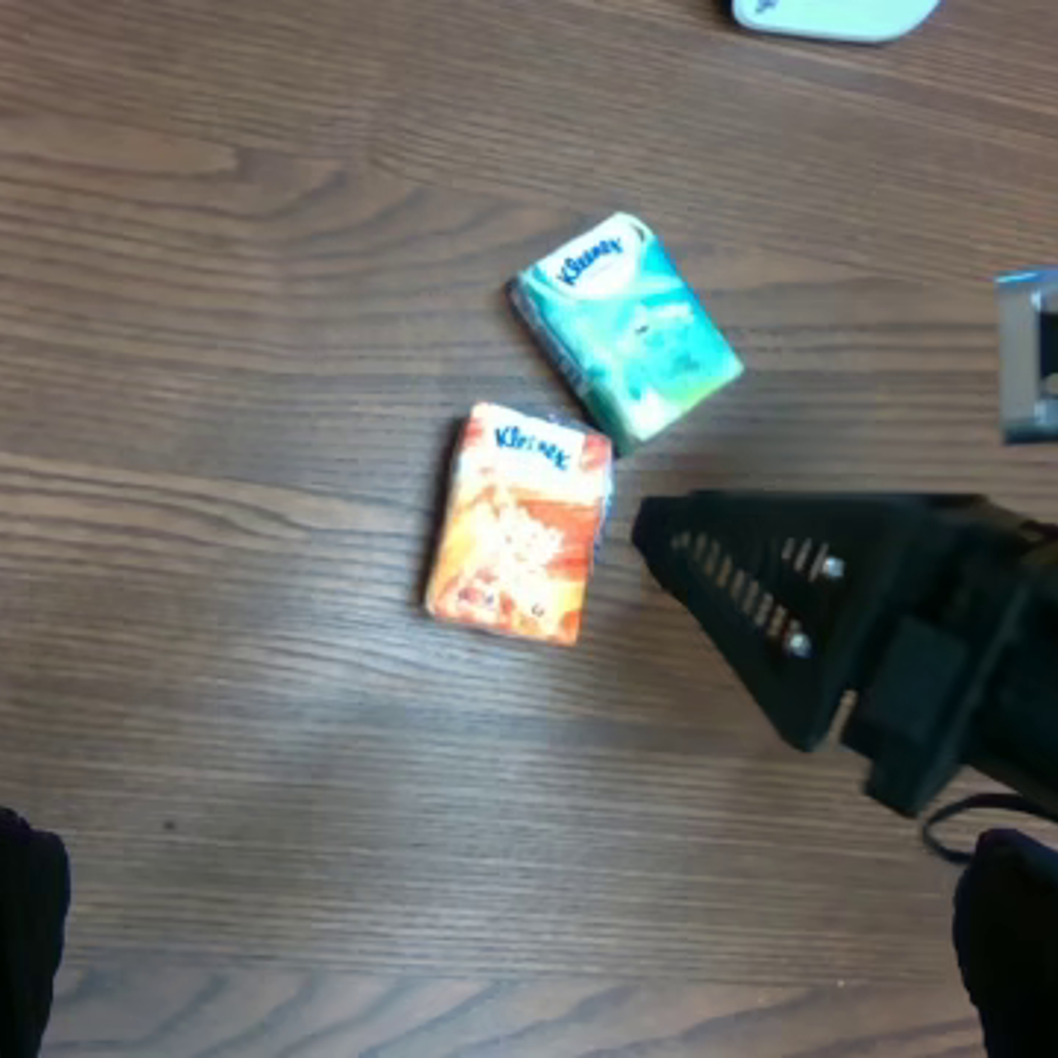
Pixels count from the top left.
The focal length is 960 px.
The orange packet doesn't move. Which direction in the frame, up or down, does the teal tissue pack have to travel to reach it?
down
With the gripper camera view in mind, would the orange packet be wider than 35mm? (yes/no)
yes
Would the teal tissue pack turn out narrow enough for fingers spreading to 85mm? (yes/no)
yes
